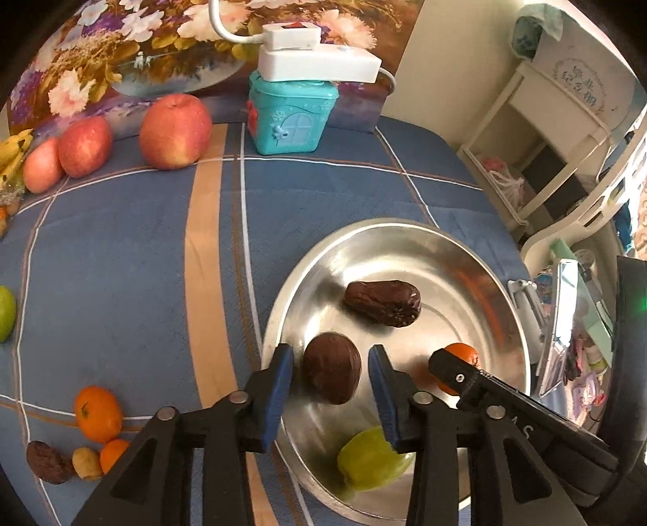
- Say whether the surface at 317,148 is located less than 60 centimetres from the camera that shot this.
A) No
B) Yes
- B
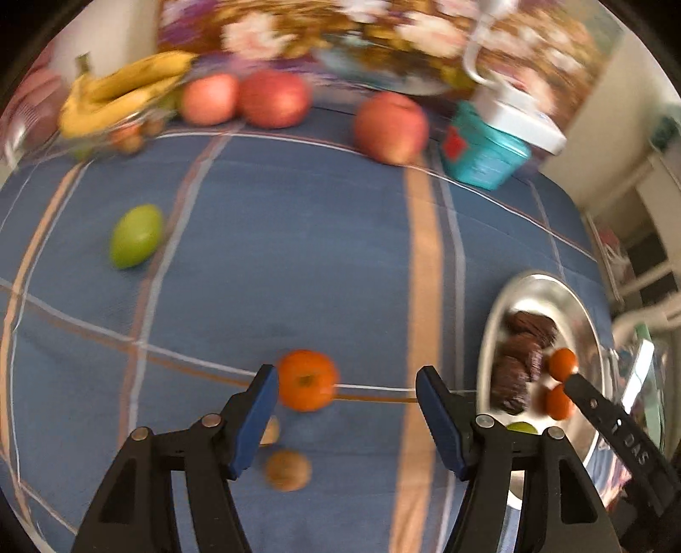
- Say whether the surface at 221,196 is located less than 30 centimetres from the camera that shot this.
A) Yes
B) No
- A
